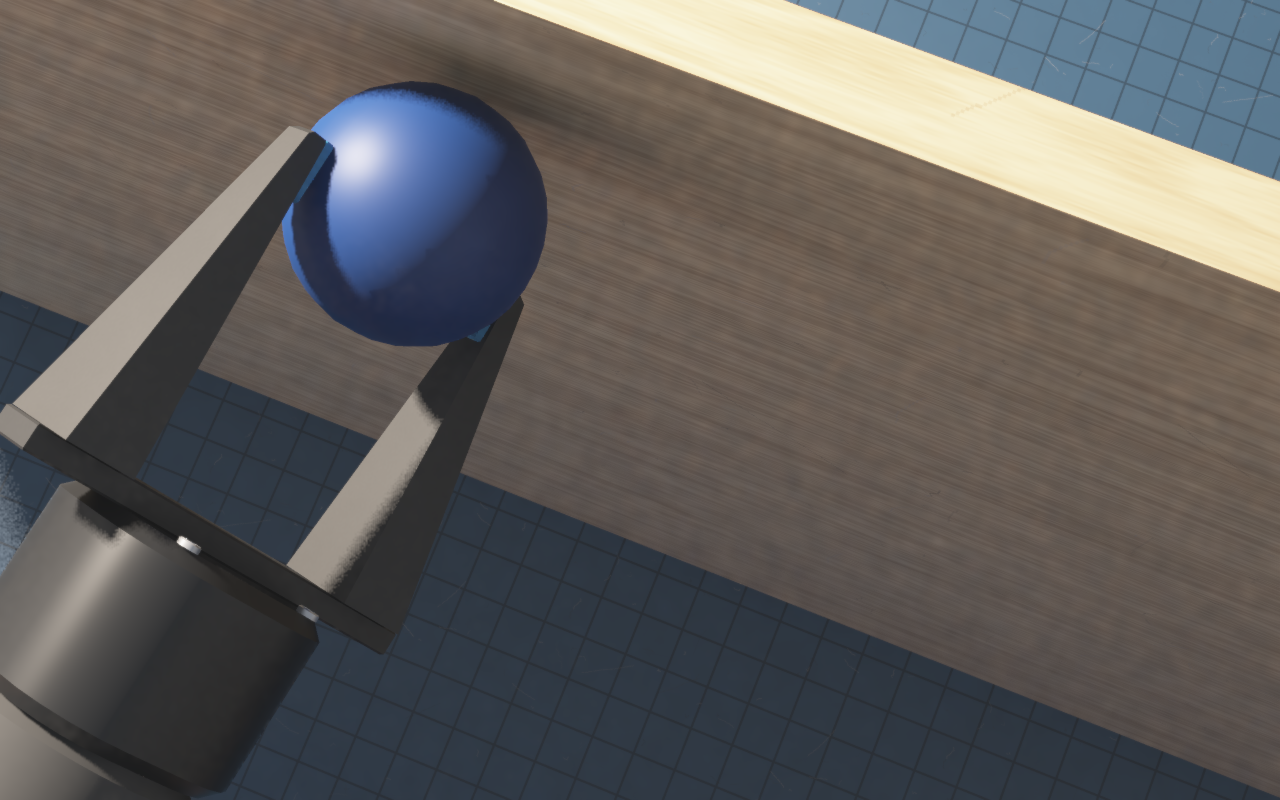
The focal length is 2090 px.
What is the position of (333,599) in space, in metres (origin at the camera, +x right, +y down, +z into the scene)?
(-0.067, 0.043, 0.455)

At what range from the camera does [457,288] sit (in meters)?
0.43

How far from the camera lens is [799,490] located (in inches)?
31.99

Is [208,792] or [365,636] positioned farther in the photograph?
[365,636]

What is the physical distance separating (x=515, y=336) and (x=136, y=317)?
32.7cm

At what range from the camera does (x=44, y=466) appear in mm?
1238

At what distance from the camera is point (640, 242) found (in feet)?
1.76

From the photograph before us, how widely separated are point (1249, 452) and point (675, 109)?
0.17 m

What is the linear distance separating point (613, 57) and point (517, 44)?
0.03m

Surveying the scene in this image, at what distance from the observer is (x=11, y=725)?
40.7 cm

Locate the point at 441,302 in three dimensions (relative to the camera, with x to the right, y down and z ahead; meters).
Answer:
(-0.041, -0.020, 0.431)

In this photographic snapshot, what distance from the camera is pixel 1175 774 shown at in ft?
3.88

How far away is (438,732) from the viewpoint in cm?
120.1

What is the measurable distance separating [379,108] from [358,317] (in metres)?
0.04

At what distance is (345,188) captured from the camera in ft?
1.39

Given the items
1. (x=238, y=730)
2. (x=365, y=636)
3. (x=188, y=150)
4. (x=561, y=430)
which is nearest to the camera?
(x=238, y=730)

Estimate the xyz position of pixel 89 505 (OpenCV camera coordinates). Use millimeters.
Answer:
(-110, 21, 418)

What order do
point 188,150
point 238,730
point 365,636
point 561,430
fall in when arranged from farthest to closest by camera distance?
point 561,430
point 188,150
point 365,636
point 238,730

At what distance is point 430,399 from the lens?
466 millimetres

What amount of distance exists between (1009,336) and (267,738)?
80.5 centimetres

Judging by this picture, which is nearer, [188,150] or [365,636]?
[365,636]

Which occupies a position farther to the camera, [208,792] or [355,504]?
[355,504]

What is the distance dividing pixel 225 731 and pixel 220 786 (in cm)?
1.4
